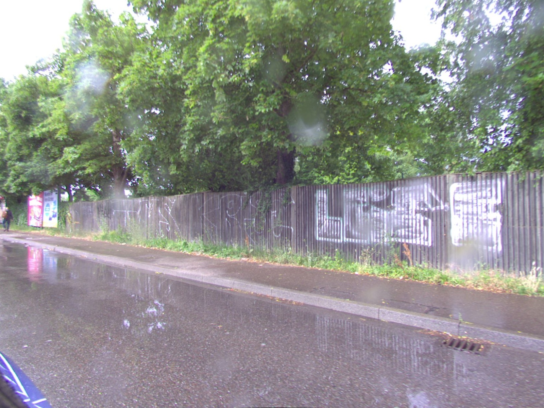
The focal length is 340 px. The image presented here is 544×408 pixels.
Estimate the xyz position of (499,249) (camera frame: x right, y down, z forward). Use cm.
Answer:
(408, 79, 596)

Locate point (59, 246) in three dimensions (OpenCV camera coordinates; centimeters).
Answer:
(-906, 176, 1473)

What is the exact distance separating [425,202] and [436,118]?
180 centimetres

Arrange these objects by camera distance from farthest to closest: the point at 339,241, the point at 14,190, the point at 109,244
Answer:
the point at 14,190, the point at 109,244, the point at 339,241

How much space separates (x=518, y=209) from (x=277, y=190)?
5623mm

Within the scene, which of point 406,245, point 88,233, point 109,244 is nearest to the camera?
point 406,245

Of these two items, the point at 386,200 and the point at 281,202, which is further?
the point at 281,202

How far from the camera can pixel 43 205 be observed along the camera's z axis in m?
24.7

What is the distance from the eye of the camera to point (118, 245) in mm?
14334

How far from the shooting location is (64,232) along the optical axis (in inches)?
770

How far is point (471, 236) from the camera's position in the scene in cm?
632

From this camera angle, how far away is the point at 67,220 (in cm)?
2138

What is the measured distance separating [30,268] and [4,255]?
89.6ft

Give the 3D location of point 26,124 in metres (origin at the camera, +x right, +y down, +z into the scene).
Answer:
(-12.87, -4.04, 18.09)

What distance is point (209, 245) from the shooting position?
11.6 meters

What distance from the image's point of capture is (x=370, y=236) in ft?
25.2

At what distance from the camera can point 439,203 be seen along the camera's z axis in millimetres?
6673

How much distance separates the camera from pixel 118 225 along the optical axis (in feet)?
54.2

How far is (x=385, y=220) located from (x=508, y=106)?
10.1 feet

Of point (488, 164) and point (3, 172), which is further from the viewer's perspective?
point (3, 172)

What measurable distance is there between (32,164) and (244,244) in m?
15.0

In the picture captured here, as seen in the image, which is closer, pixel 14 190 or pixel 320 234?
pixel 320 234

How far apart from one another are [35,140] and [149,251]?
11.5 meters
